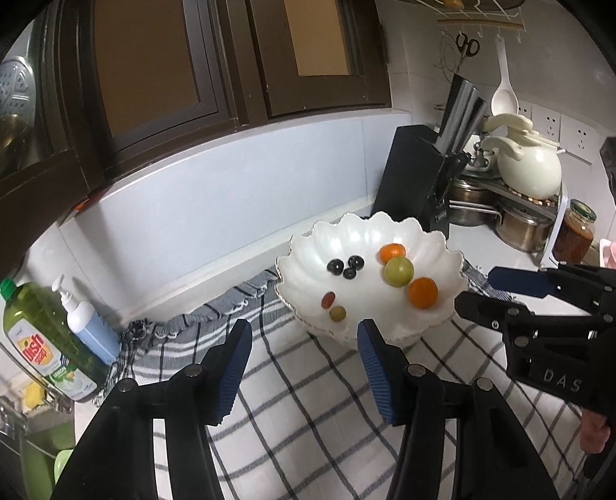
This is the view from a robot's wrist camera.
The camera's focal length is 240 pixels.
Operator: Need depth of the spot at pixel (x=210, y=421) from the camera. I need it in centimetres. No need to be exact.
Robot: 6 cm
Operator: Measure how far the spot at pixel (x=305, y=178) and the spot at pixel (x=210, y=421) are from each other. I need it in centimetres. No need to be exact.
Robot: 43 cm
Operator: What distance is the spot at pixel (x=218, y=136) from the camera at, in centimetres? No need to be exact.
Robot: 38 cm
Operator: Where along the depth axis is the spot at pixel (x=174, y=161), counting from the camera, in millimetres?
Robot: 310 mm
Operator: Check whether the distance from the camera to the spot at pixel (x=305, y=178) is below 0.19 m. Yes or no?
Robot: no
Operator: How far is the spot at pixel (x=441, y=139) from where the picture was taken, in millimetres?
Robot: 305 mm
